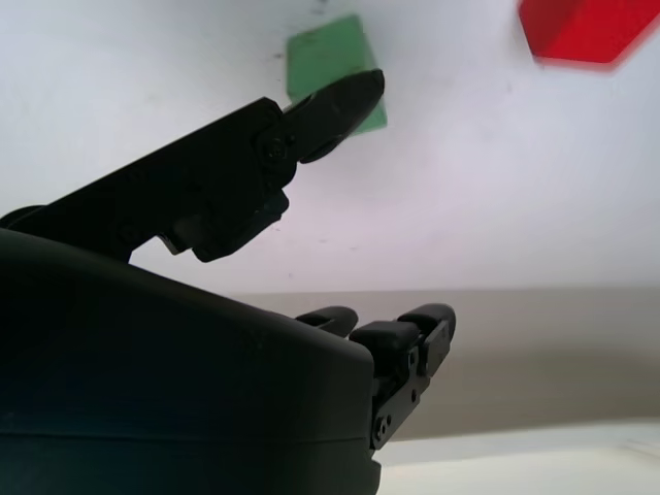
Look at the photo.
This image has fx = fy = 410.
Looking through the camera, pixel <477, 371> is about 92.4 centimeters away.
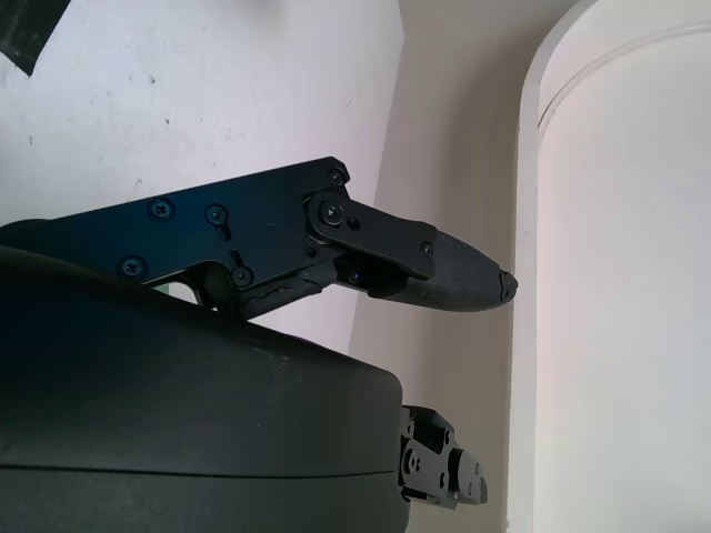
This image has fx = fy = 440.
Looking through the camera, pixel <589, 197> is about 94.2 centimeters away.
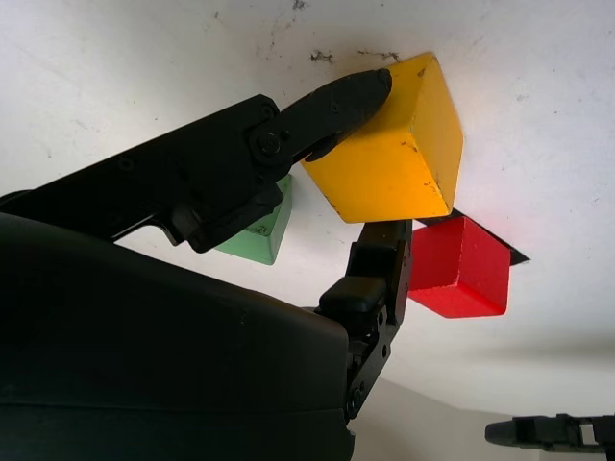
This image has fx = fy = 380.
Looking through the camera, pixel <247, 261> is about 43.0 centimeters away.
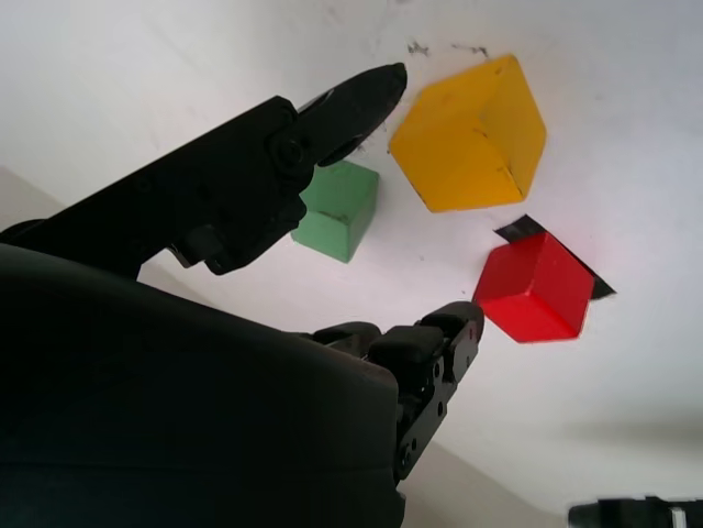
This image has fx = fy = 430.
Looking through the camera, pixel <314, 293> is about 51.5 centimeters away.
